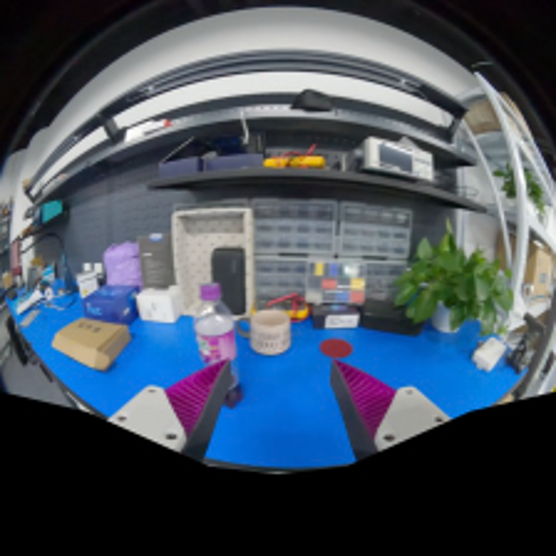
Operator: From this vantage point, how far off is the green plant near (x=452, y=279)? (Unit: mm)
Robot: It's roughly 473 mm from the lens.
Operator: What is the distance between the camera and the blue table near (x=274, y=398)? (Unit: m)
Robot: Around 0.378 m.
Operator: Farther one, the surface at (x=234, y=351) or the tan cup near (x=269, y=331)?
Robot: The tan cup near (x=269, y=331) is the more distant one.
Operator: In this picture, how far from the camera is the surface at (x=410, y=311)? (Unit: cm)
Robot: The camera is 51.2 cm from the surface at (x=410, y=311).
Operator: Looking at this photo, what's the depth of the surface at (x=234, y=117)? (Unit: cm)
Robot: That's 54.5 cm.
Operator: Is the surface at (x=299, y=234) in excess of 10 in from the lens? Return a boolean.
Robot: true
